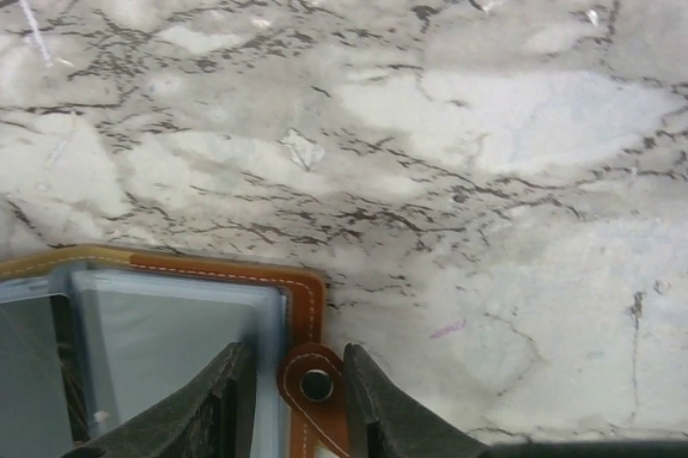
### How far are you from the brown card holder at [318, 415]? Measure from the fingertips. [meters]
0.024

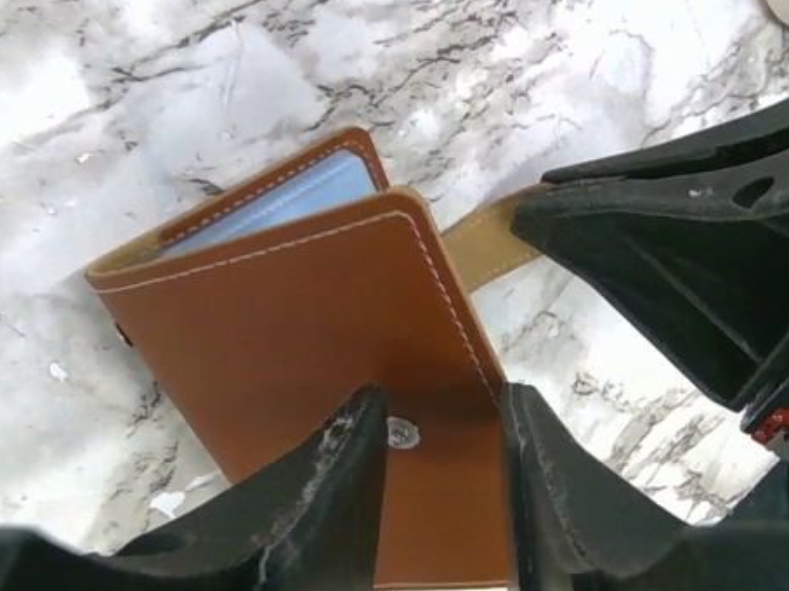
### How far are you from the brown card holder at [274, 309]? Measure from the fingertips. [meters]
0.038

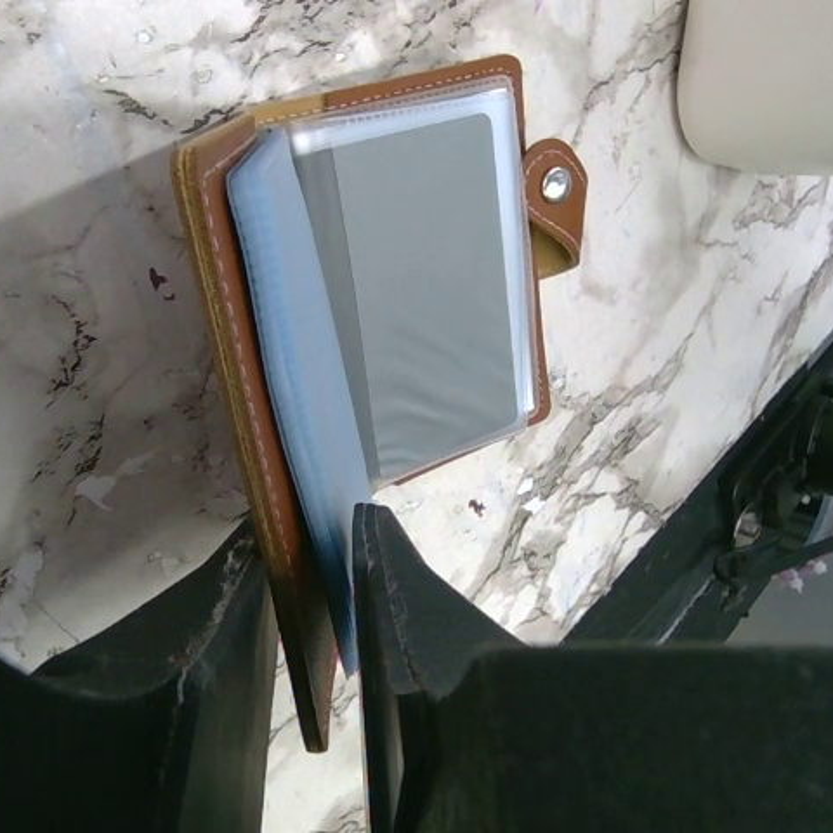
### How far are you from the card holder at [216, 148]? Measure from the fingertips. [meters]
0.074

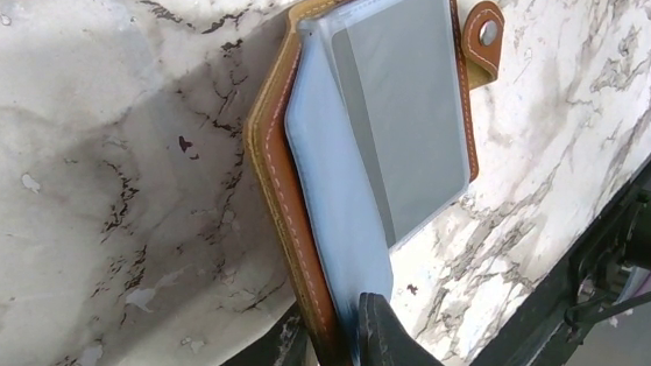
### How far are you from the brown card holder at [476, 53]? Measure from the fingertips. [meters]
0.115

